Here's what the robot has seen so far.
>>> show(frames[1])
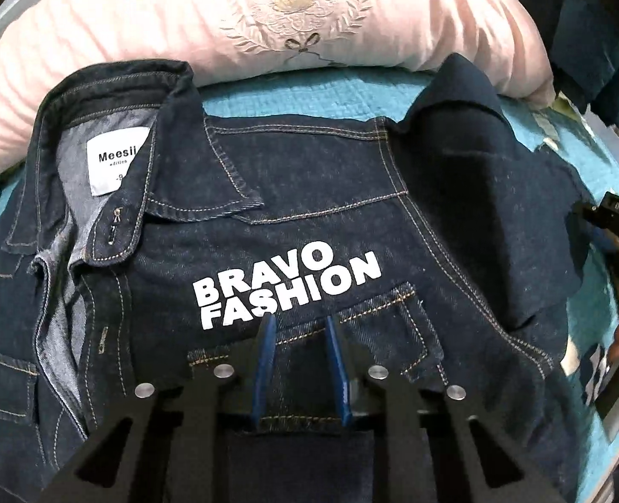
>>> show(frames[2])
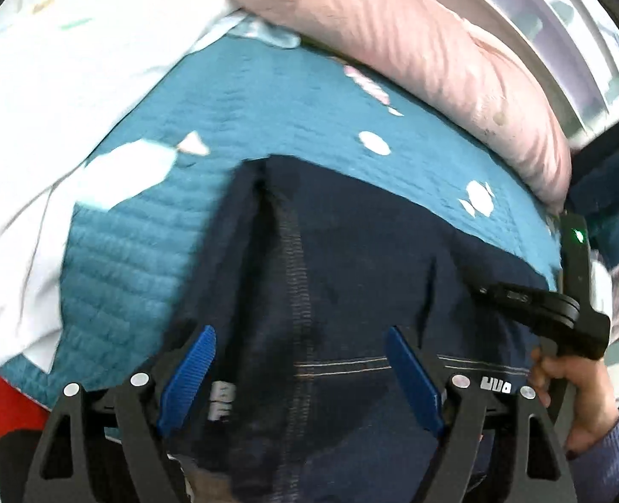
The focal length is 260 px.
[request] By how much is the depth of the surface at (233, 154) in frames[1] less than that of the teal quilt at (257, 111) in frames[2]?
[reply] 3.0 inches
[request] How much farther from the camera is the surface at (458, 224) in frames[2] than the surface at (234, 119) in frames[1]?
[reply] 4.1 inches
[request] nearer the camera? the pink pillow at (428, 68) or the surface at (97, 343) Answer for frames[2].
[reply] the surface at (97, 343)
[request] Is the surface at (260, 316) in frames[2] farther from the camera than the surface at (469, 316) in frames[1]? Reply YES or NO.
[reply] YES
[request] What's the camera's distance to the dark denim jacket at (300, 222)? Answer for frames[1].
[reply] 5.4 inches
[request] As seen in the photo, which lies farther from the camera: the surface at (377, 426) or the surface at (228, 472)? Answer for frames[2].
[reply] the surface at (377, 426)
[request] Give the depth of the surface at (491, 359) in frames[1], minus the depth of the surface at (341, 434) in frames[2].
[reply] -1.1 inches
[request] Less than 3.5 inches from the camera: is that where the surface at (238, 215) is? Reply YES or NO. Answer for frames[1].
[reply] NO
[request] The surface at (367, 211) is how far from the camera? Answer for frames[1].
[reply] 5.8 inches
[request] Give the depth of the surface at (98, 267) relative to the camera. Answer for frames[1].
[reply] 4.2 inches
